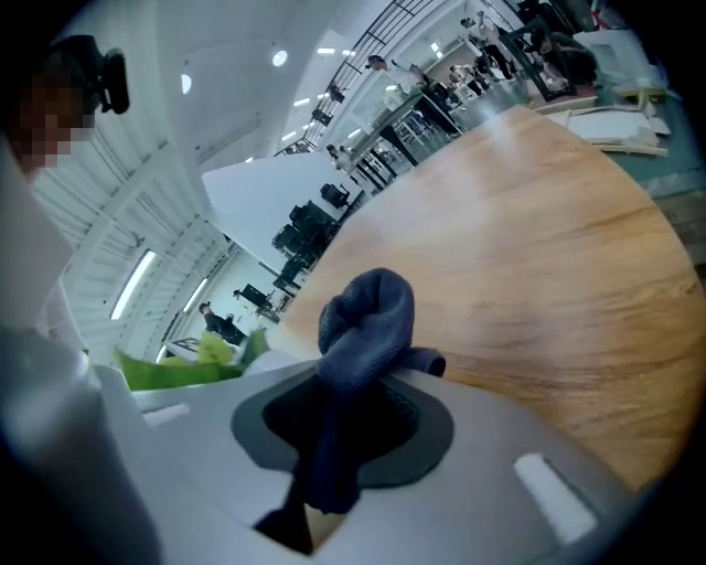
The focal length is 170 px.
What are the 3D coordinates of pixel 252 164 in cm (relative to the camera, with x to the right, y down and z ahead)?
(-248.2, -287.5, 338.7)

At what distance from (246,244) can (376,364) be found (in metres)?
3.668

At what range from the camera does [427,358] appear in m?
0.096

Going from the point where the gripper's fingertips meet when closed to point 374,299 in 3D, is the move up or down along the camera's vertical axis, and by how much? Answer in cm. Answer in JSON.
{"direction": "up", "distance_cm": 4.0}

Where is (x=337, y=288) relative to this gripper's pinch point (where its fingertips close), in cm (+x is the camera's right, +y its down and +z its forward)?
(-2.8, -2.5, 34.3)

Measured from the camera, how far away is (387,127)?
1011mm

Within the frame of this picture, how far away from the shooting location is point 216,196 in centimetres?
275.6

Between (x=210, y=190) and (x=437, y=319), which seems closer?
(x=437, y=319)

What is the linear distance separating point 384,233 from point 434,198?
0.501ft

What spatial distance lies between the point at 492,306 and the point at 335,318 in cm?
13.9

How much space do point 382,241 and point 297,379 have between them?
1.229 feet

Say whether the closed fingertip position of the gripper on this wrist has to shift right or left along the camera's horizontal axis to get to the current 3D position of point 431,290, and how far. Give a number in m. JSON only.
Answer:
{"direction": "right", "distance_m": 0.107}

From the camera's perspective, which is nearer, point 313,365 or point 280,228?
point 313,365

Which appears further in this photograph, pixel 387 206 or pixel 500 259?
pixel 387 206

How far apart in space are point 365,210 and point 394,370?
0.826m

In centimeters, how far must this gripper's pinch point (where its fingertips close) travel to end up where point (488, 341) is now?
12.1

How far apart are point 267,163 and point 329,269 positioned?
474.6cm

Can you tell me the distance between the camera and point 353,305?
0.097 meters

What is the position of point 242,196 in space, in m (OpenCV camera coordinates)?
(-2.390, -1.802, 3.105)

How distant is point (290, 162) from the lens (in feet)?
13.401

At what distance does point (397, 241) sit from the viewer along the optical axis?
347 mm

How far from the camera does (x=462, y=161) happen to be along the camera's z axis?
0.319 meters

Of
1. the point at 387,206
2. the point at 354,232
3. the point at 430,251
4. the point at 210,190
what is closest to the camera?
the point at 430,251

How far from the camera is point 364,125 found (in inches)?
178.22

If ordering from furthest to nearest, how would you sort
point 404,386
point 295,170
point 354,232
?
point 295,170 → point 354,232 → point 404,386

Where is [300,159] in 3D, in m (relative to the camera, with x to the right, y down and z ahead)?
(-1.487, -3.585, 4.299)

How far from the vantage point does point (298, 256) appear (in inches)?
72.38
